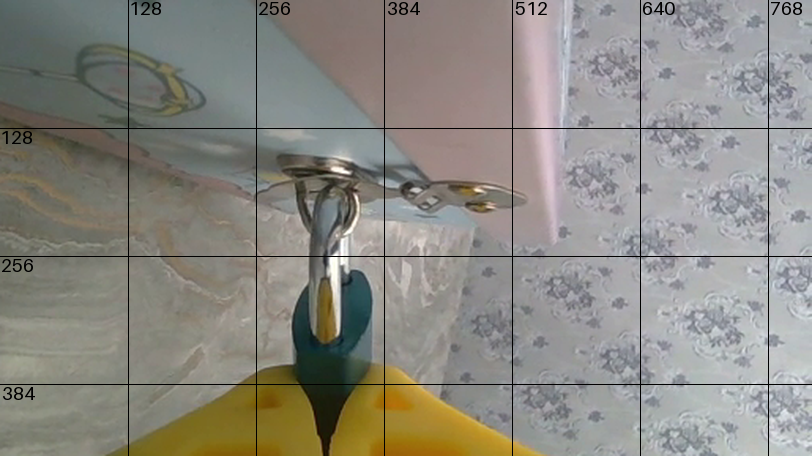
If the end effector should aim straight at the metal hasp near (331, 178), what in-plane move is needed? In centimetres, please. 0.1 to the right, 2.9 up
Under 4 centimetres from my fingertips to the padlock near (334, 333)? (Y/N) Y
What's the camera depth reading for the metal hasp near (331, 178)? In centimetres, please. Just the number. 9.9
